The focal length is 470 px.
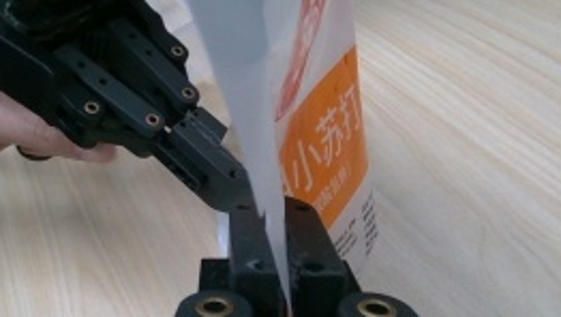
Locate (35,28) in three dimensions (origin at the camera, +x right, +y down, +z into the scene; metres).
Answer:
(-0.092, -0.049, 0.168)

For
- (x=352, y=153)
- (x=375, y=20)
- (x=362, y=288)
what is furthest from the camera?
(x=375, y=20)

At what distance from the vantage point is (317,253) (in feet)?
0.27

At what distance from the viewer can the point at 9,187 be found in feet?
1.02

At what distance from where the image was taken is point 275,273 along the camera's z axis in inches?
3.03

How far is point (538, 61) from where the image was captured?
30.3 centimetres

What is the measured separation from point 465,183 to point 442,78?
84 millimetres

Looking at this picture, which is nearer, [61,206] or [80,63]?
[80,63]

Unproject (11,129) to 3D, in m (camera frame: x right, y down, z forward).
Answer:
(-0.126, -0.014, 0.207)

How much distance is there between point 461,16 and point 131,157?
9.70 inches

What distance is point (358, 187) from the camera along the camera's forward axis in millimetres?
178

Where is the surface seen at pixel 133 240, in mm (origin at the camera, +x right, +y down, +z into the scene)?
(-86, 48, 263)

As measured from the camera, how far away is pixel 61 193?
299 mm

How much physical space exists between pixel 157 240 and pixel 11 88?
11.9 centimetres

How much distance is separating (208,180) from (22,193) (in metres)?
0.19

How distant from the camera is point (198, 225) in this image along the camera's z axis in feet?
0.86

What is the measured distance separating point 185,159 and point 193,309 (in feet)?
0.40

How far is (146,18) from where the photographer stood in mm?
208

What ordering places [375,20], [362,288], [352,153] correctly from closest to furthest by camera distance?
[352,153], [362,288], [375,20]

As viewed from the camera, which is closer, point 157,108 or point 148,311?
point 157,108

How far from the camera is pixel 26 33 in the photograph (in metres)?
0.17

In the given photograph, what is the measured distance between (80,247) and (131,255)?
38 mm

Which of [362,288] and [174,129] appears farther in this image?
[362,288]
